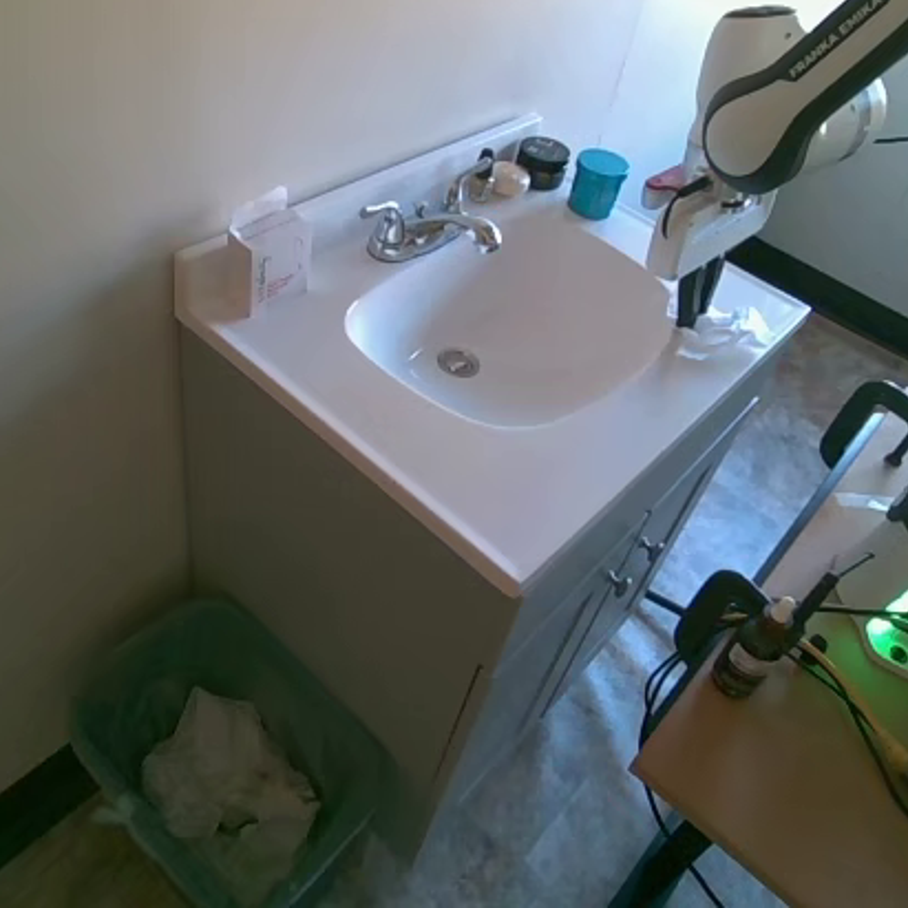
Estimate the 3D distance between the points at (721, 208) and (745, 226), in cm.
7.7
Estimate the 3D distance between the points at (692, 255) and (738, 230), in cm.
9.2
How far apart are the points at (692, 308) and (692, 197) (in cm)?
14.8
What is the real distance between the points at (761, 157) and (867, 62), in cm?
10.4
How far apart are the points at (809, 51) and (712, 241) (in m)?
0.265
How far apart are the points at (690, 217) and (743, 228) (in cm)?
12.9
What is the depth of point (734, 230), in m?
0.944
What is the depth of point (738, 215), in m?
0.937
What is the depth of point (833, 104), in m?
0.680
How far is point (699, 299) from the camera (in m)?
0.975
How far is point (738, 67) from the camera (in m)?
0.811
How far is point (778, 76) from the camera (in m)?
0.702
